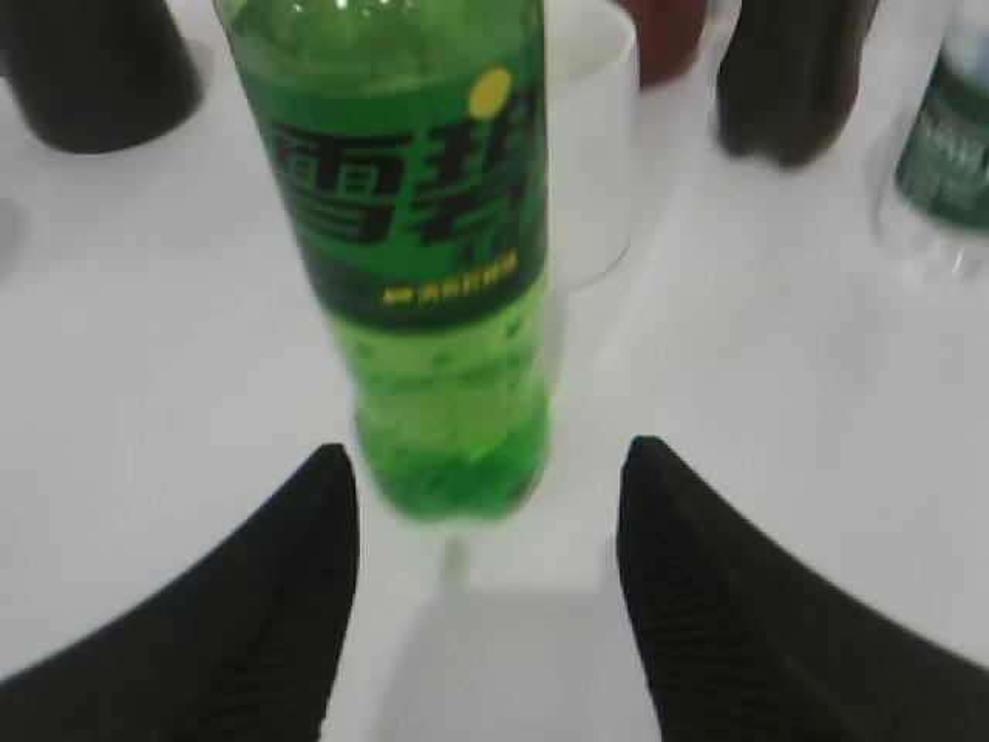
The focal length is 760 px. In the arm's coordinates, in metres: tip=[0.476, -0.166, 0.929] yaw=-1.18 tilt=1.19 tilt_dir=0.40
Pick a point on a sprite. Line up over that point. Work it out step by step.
Sprite: pixel (399, 108)
Where the gripper would land: (491, 714)
Error right in the picture ~ -0.014 m
Error up in the picture ~ 0.047 m
Picture right, in the arm's axes = (cos(yaw), sin(yaw)) = (cos(-1.18), sin(-1.18)) = (0.381, -0.925)
Picture up, in the arm's axes = (-sin(yaw), cos(yaw)) = (0.925, 0.381)
Move = error right * picture right + error up * picture up = -0.014 * (0.381, -0.925) + 0.047 * (0.925, 0.381) = (0.038, 0.031) m
New position = tip + move = (0.476, -0.166) + (0.038, 0.031) = (0.514, -0.135) m
Distance to move = sqrt(0.038**2 + 0.031**2) = 0.049 m
Lined up before moving (within 0.02 m)? 0.049 >= 0.02, so no
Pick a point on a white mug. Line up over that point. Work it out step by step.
White mug: pixel (592, 50)
Where the gripper would land: (491, 714)
Error right in the picture ~ 0.041 m
Error up in the picture ~ 0.210 m
Picture right, in the arm's axes = (cos(yaw), sin(yaw)) = (cos(-1.18), sin(-1.18)) = (0.381, -0.925)
Picture up, in the arm's axes = (-sin(yaw), cos(yaw)) = (0.925, 0.381)
Move = error right * picture right + error up * picture up = 0.041 * (0.381, -0.925) + 0.210 * (0.925, 0.381) = (0.210, 0.042) m
New position = tip + move = (0.476, -0.166) + (0.210, 0.042) = (0.686, -0.124) m
Distance to move = sqrt(0.210**2 + 0.042**2) = 0.214 m
Lined up before moving (within 0.02 m)? 0.214 >= 0.02, so no
